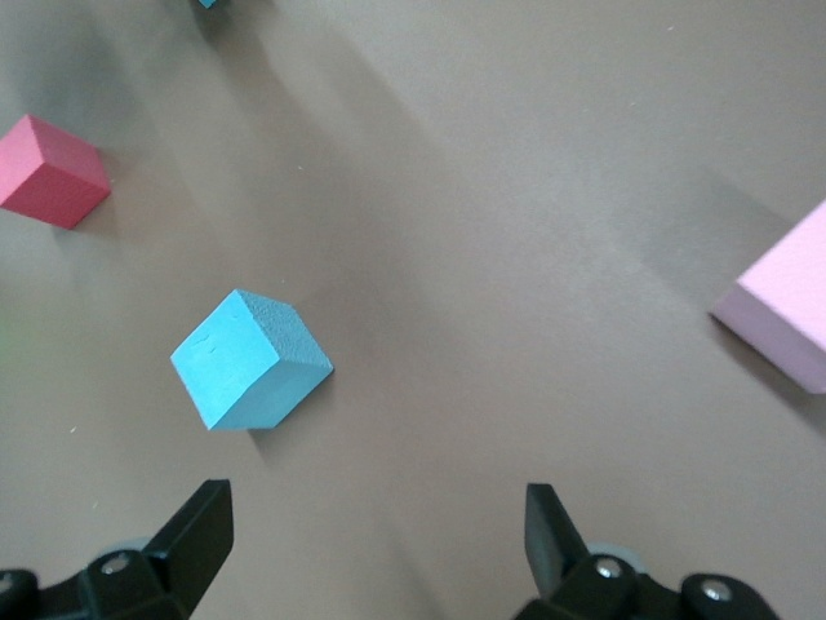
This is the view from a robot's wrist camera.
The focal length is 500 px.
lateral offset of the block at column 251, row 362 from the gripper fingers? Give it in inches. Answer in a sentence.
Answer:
Relative to the jaws, the side-to-side position of the block at column 251, row 362 is 3.3 inches left.
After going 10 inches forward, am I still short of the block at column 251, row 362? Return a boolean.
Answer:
false
